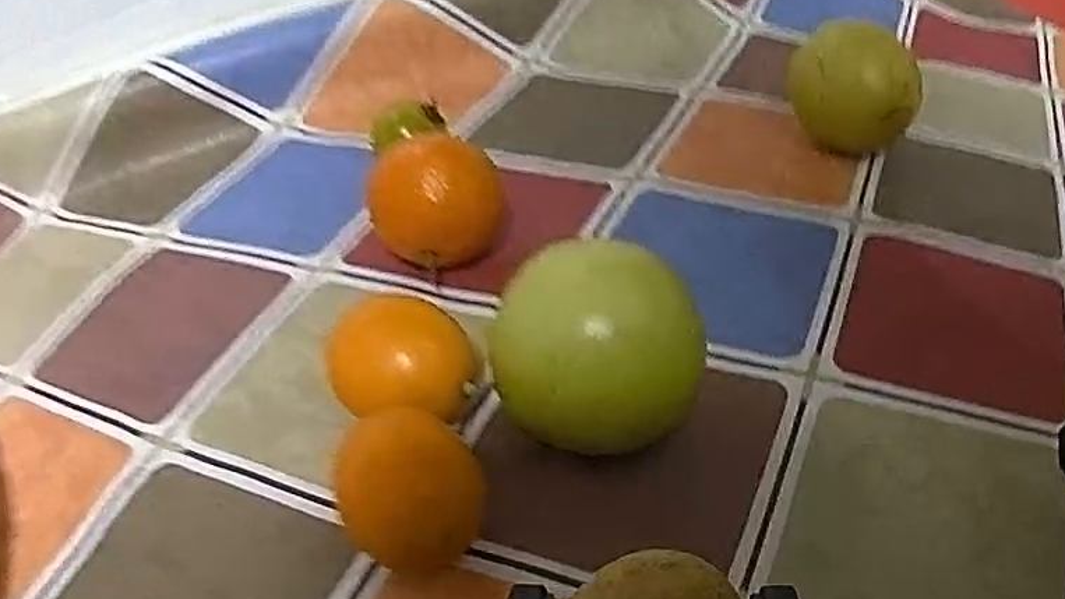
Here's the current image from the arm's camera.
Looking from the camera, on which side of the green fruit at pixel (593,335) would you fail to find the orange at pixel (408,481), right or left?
Right.
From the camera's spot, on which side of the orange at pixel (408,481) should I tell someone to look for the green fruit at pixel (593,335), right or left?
Right.
